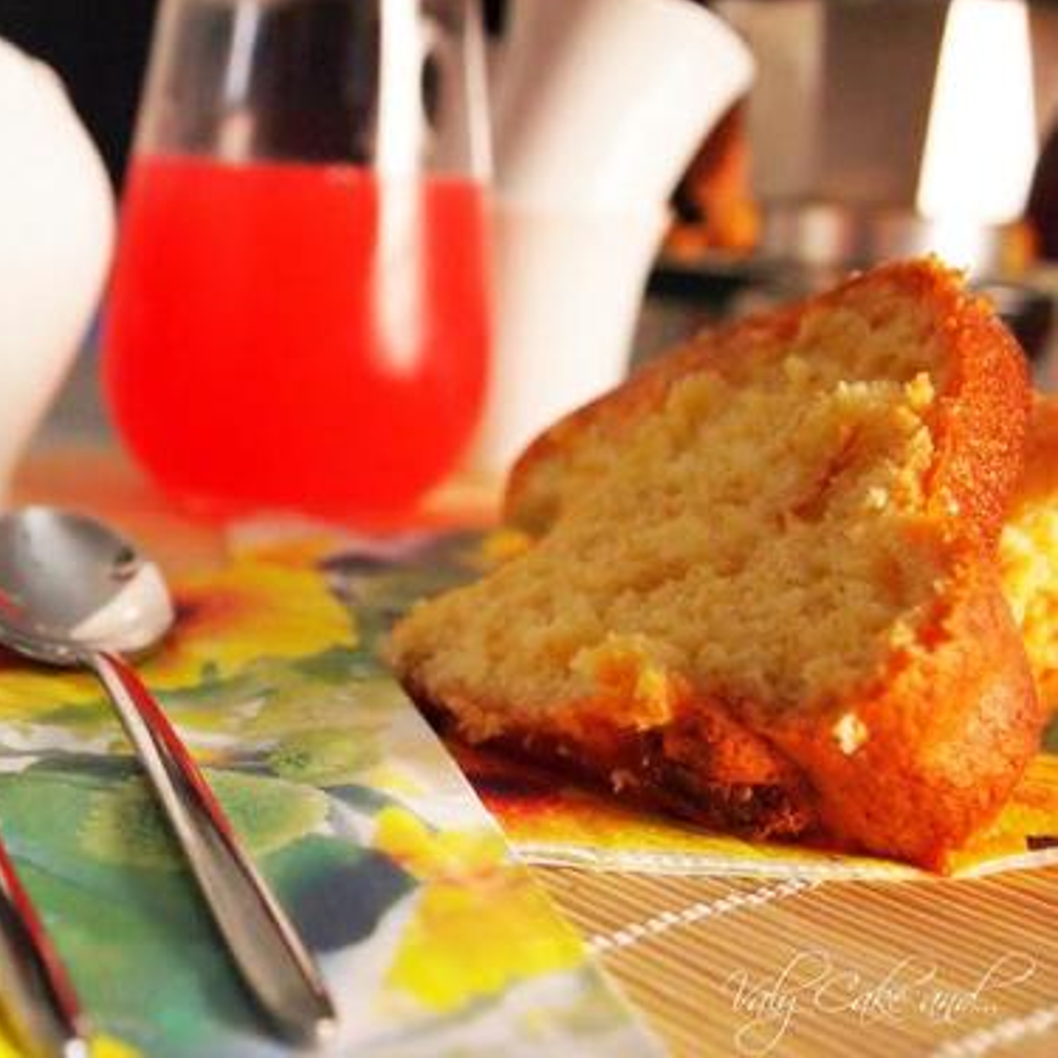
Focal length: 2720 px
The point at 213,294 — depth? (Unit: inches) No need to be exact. Around 22 inches.
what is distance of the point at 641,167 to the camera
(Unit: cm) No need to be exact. It's about 62 centimeters away.
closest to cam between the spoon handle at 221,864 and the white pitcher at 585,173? The spoon handle sits closer.
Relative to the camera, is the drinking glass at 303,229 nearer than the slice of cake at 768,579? no
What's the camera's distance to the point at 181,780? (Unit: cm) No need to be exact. I'd say 36 centimeters.
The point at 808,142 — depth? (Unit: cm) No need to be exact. Its depth is about 74 centimeters.
